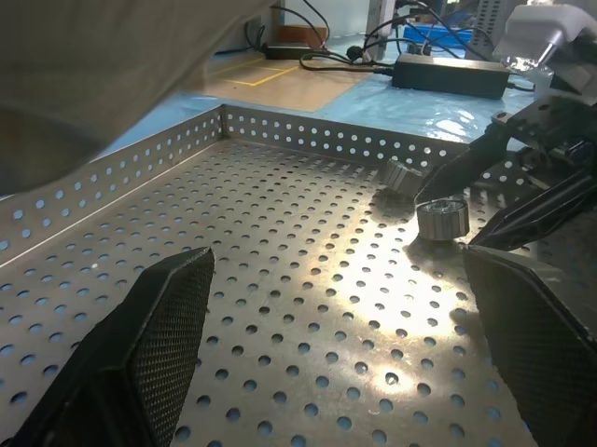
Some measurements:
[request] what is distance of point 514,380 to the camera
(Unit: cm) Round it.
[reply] 8 centimetres, roughly.
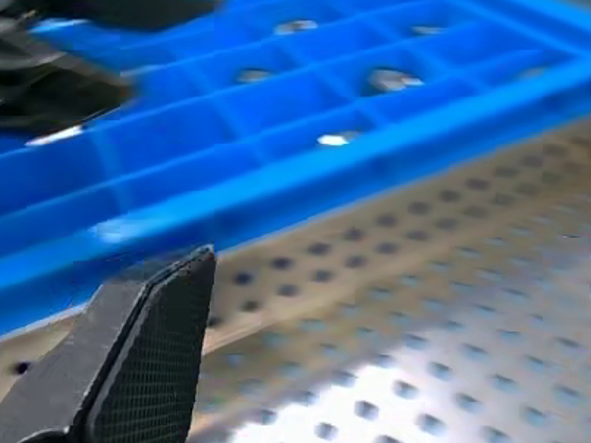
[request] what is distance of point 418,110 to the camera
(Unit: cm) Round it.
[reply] 28 centimetres, roughly.
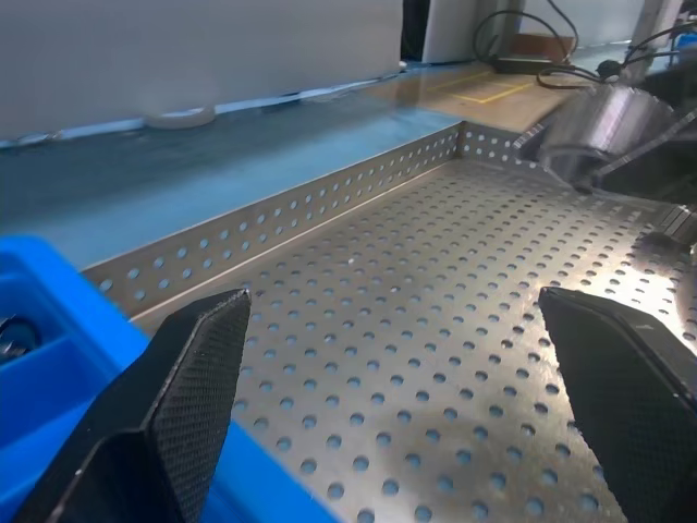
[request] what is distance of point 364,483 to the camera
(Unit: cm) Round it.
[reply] 16 centimetres, roughly.
